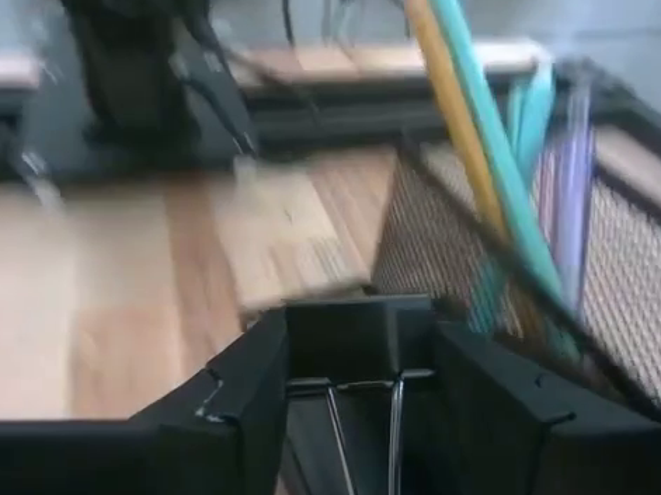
Is the spot at (108,56) less than 4.6 inches from the camera? Format: JSON

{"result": false}

I need to know which of the black clip seen at (357,333) and the spot at (278,51) is farther from the camera. Format: JSON

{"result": "spot at (278,51)"}

The spot at (274,157) — depth, in inches? No need to be exact. Format: JSON

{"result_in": 11}

